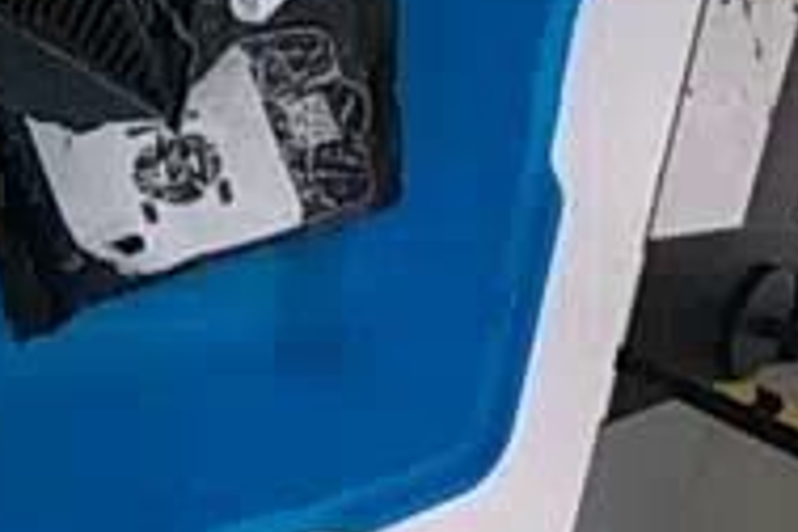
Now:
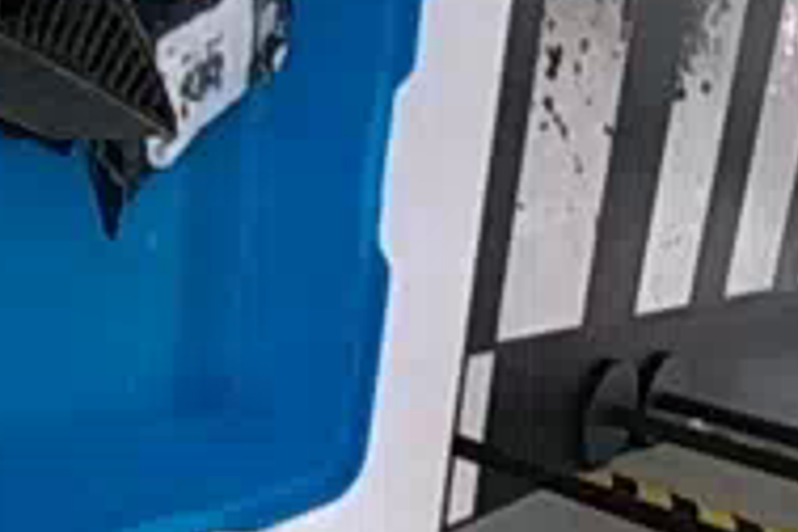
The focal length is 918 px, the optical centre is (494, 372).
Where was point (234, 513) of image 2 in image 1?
[344, 508]
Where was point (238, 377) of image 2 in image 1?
[359, 320]
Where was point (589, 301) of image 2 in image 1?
[752, 200]
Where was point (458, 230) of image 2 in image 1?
[645, 135]
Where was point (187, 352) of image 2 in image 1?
[297, 286]
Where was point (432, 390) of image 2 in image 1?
[594, 331]
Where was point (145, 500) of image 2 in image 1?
[227, 491]
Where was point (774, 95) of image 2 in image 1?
out of view
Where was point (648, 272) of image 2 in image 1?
out of view
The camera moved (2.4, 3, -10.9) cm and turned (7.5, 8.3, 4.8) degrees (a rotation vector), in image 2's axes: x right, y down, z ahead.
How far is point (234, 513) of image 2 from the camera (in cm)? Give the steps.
In image 1: (344, 508)
Lens distortion: small
With the camera's turn undone = (344, 508) rotated by (-7.5, -8.3, -4.8) degrees = (214, 660)
Disparity in y = 660 − 513 = 147 px
Pixels from centre = 660 − 372 = 288 px
Depth = (focal length × move down − pixels from centre × move ahead) / disparity = (918 × 3 − 288 × (-10.9)) / 147 = (2754 − (-3139.2)) / 147 = 5893.2 / 147 = 40.1 cm
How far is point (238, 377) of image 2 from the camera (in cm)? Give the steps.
In image 1: (359, 320)
Lens distortion: small
With the camera's turn undone = (359, 320) rotated by (-7.5, -8.3, -4.8) degrees = (220, 458)
Disparity in y = 458 − 377 = 81 px
Pixels from centre = 458 − 372 = 86 px
Depth = (focal length × move down − pixels from centre × move ahead) / disparity = (918 × 3 − 86 × (-10.9)) / 81 = (2754 − (-937.4)) / 81 = 3691.4 / 81 = 45.6 cm
